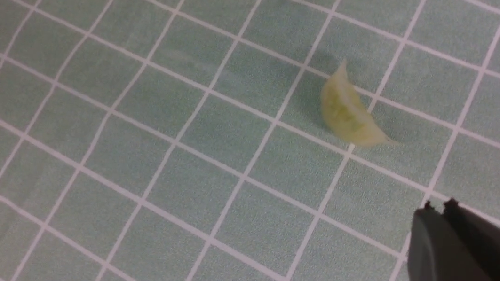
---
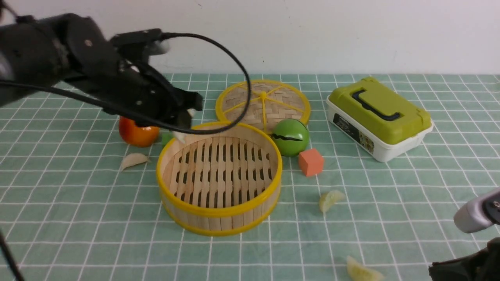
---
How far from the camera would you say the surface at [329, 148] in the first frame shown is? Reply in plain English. Approximately 250 mm.
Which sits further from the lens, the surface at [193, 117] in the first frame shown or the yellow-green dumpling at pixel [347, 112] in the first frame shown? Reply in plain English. The surface at [193, 117] in the first frame shown, by depth.
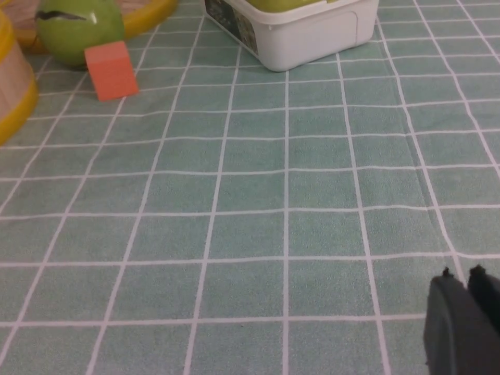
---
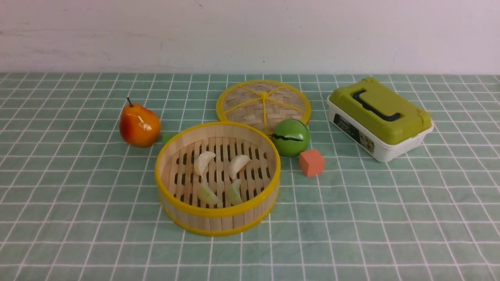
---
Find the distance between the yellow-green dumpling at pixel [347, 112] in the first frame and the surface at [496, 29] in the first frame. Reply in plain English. About 110 mm, straight-line.
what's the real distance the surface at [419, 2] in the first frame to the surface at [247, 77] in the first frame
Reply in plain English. Roughly 118 mm.
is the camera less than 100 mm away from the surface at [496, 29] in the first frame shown no
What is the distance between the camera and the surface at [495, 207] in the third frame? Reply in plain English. It's roughly 292 mm from the lens.
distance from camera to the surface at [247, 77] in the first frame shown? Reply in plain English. Estimated at 271 mm.
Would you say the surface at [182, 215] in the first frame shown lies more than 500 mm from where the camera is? no
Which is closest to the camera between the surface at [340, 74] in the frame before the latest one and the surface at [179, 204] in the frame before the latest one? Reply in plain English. The surface at [179, 204] in the frame before the latest one, by the look of it.
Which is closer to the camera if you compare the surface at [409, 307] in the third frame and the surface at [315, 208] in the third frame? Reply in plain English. The surface at [409, 307] in the third frame is nearer.
